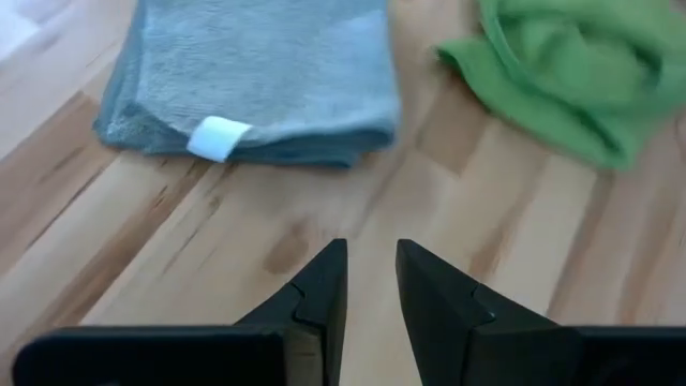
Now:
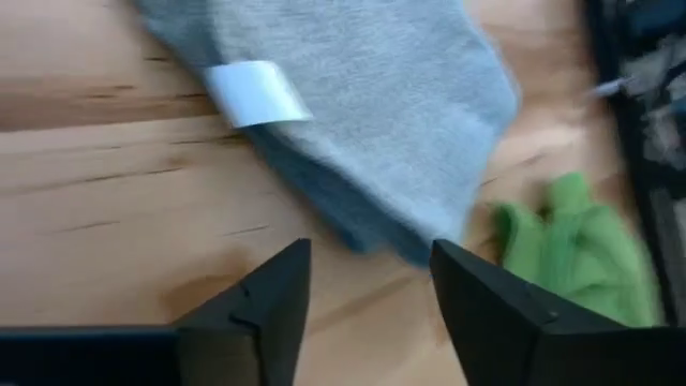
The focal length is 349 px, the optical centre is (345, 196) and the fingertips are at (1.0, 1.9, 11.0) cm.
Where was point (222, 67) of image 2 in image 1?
[191, 139]
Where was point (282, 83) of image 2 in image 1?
[225, 118]
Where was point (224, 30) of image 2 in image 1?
[176, 120]
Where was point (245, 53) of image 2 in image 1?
[194, 122]
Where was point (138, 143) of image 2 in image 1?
[191, 208]
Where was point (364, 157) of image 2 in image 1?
[306, 111]
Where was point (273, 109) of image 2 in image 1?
[232, 136]
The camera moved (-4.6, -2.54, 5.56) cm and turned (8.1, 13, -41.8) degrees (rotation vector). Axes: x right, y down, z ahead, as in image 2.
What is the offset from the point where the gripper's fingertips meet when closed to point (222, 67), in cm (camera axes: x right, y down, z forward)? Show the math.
In image 1: (191, 139)
Lens distortion: small
Corrected for the turn = (191, 139) rotated by (-8.1, -13, 41.8) degrees = (170, 58)
Shift in x = 170 - 222 = -52 px
Pixels from centre = 170 - 345 = -175 px
Depth = (focal length · move right - pixels from centre · move ahead) / shift = (349 · (-4.6) - (-175) · 5.56) / (-52) = (-1605.4 - (-973)) / (-52) = -632.4 / (-52) = 12.2 cm
Right of the camera = (x - centre x) · depth / focal length = (222 - 345) · 12.2 / 349 = -4.3 cm
Down from the camera = (y - centre y) · depth / focal length = (67 - 196) · 12.2 / 349 = -4.5 cm
From the fingertips = (right, down, depth) - fingertips = (-4.3, -4.5, 12.2) - (1.0, 1.9, 11.0) = (-5.3, -6.4, 1.2) cm
Would the fingertips close on that exact spot? no
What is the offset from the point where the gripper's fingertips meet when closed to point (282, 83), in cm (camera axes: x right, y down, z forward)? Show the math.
In image 1: (225, 118)
Lens distortion: small
Corrected for the turn = (225, 118) rotated by (-8.1, -13, 41.8) degrees = (214, 69)
Shift in x = 214 - 282 = -68 px
Pixels from centre = 214 - 345 = -131 px
Depth = (focal length · move right - pixels from centre · move ahead) / shift = (349 · (-4.6) - (-131) · 5.56) / (-68) = (-1605.4 - (-728.36)) / (-68) = -877.04 / (-68) = 12.9 cm
Right of the camera = (x - centre x) · depth / focal length = (282 - 345) · 12.9 / 349 = -2.3 cm
Down from the camera = (y - centre y) · depth / focal length = (83 - 196) · 12.9 / 349 = -4.2 cm
From the fingertips = (right, down, depth) - fingertips = (-2.3, -4.2, 12.9) - (1.0, 1.9, 11.0) = (-3.3, -6.1, 1.9) cm
Would the fingertips close on that exact spot? no
